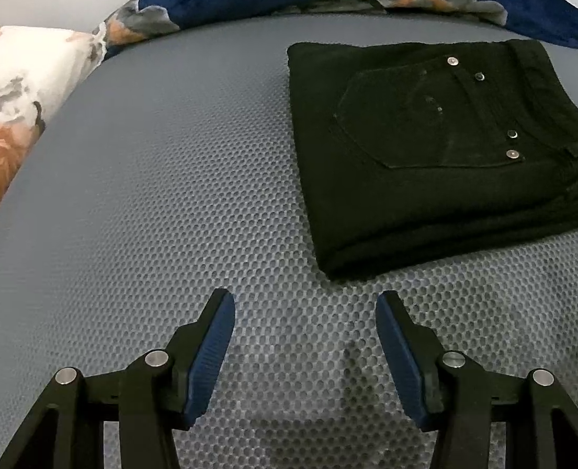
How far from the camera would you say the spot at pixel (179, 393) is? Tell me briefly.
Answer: The z-distance from the camera to the spot at pixel (179, 393) is 7.1 centimetres.
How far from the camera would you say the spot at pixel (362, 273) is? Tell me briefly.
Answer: The z-distance from the camera to the spot at pixel (362, 273) is 18.7 centimetres.
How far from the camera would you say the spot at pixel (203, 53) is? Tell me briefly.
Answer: The z-distance from the camera to the spot at pixel (203, 53) is 37.9 centimetres.
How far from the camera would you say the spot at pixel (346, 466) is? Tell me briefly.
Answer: The z-distance from the camera to the spot at pixel (346, 466) is 13.0 centimetres.
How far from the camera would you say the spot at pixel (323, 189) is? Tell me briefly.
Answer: The z-distance from the camera to the spot at pixel (323, 189) is 20.1 centimetres.
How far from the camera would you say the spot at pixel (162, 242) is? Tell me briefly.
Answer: The z-distance from the camera to the spot at pixel (162, 242) is 21.9 centimetres.
